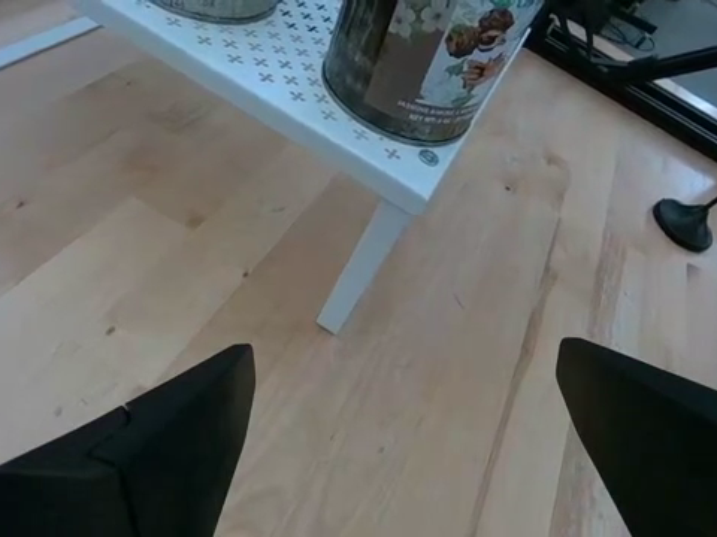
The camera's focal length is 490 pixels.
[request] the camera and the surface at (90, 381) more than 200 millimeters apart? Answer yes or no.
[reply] yes
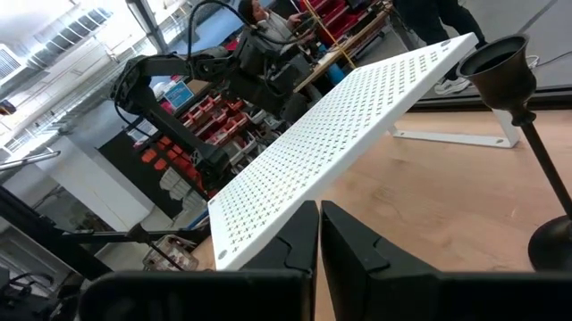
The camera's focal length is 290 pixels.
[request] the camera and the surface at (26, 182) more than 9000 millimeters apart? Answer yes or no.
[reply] no
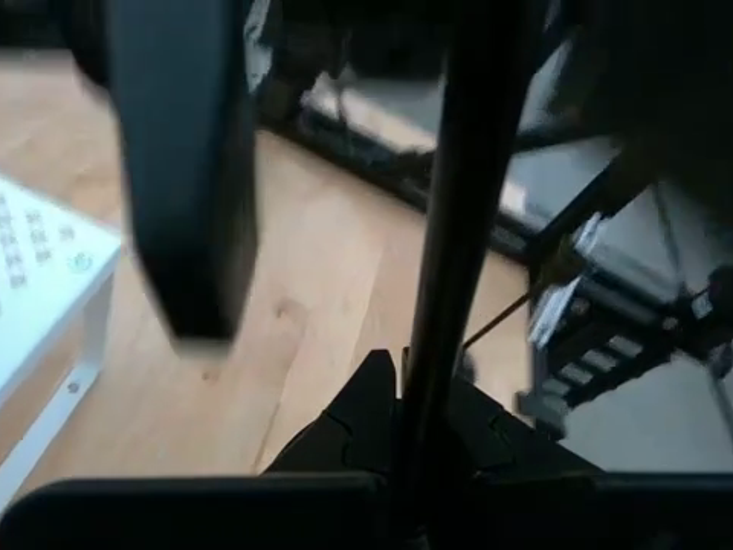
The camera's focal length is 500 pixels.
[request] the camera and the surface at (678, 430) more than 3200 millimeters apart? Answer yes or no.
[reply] no
